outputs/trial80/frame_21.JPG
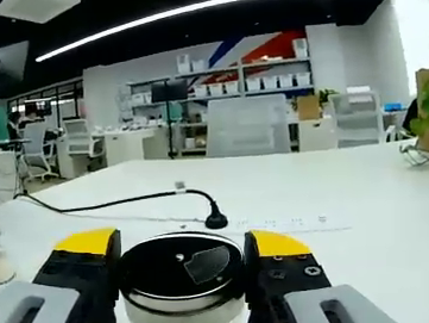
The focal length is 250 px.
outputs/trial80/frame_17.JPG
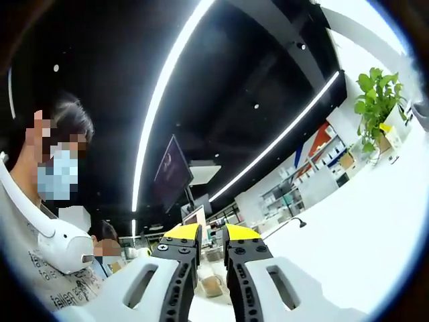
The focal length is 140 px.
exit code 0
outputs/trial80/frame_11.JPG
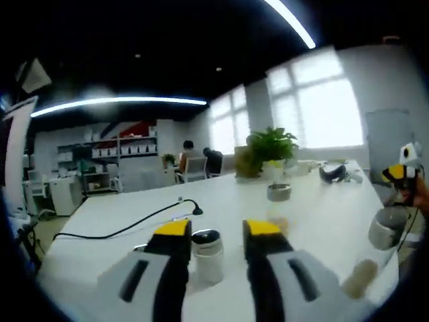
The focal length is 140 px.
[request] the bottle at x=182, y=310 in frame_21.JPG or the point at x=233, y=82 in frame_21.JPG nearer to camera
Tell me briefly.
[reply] Should be the bottle at x=182, y=310 in frame_21.JPG.
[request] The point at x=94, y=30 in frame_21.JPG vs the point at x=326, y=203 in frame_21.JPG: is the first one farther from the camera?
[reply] Yep
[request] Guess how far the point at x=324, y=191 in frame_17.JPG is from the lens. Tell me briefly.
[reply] Estimated at 113 centimetres.
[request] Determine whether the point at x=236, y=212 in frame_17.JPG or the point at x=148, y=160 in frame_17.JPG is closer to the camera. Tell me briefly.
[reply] The point at x=148, y=160 in frame_17.JPG, I think.
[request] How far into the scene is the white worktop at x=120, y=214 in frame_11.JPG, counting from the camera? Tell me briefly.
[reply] Around 43 centimetres.
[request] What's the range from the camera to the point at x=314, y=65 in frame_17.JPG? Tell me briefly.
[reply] Approximately 214 centimetres.
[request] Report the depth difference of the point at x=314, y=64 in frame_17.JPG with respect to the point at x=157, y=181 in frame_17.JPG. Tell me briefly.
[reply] Roughly 88 centimetres farther from the camera.
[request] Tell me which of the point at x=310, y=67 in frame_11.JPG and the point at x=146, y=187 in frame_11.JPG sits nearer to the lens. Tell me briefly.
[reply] The point at x=146, y=187 in frame_11.JPG, I think.
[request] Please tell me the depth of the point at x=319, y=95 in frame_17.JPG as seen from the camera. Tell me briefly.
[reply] 263 centimetres.
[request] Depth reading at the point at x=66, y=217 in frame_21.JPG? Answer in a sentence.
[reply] The point at x=66, y=217 in frame_21.JPG sits about 44 centimetres away.
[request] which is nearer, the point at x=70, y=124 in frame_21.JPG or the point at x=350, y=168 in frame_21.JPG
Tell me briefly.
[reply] Should be the point at x=350, y=168 in frame_21.JPG.
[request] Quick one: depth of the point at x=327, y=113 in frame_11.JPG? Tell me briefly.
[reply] Depth: 170 centimetres.
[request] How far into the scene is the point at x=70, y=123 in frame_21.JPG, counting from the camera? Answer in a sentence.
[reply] It's about 333 centimetres away.
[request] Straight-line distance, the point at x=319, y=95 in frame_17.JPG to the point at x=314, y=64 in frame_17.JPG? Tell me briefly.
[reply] About 85 centimetres, straight-line.
